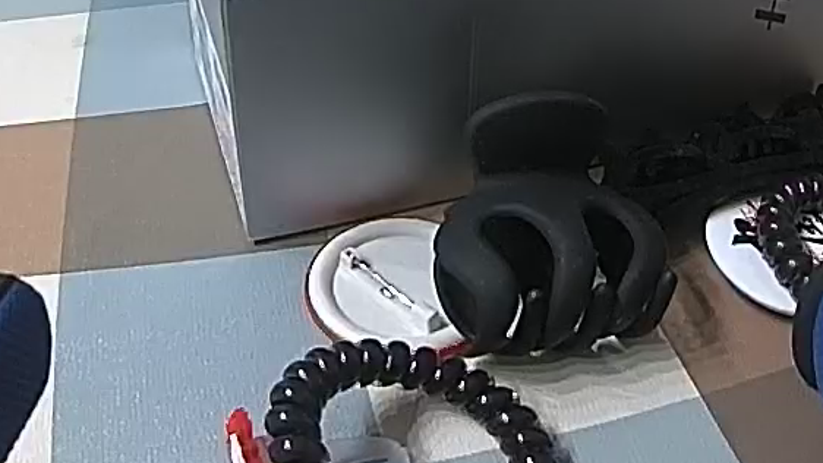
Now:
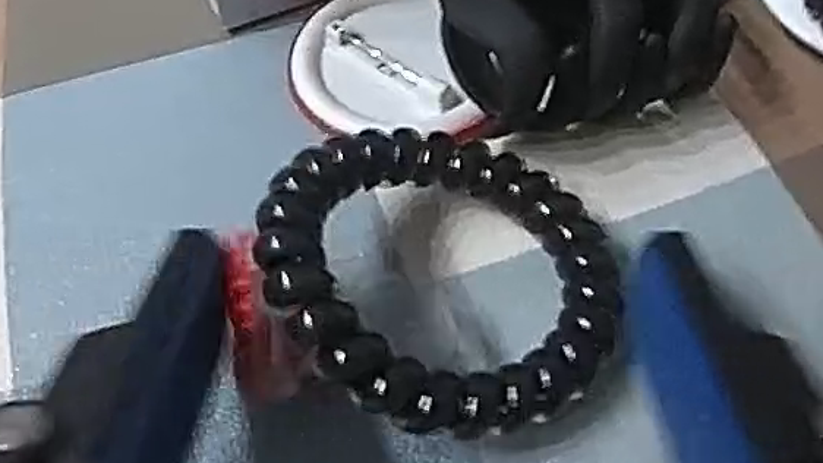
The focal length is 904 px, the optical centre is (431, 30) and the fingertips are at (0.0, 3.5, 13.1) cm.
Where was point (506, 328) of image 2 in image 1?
out of view
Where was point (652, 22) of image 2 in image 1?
[606, 275]
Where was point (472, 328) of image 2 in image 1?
out of view
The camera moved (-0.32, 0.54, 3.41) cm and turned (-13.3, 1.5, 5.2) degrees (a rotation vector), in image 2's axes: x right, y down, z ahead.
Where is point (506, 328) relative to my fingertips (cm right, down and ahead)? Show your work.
In image 1: out of view, so can't triangulate
Depth by eye ≈ 12.5 cm
Right of the camera ≈ 1.1 cm
Down from the camera ≈ 4.3 cm
From the fingertips = (right, down, depth) − fingertips = (1.1, 4.3, 12.5) − (0.0, 3.5, 13.1) = (1.1, 0.8, -0.6) cm
Between the fingers? yes
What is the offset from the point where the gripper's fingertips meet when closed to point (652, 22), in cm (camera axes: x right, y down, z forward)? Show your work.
In image 1: (606, 275)
Lens distortion: too large to triangulate
Depth by eye ≈ 14.2 cm
Right of the camera = (x − centre x) × depth ÷ focal length = (652 − 431) × 14.2 ÷ 904 = 3.5 cm
Down from the camera = (y − centre y) × depth ÷ focal length = (22 − 30) × 14.2 ÷ 904 = -0.1 cm
From the fingertips = (right, down, depth) − fingertips = (3.5, -0.1, 14.2) − (0.0, 3.5, 13.1) = (3.5, -3.6, 1.1) cm
Between the fingers? no
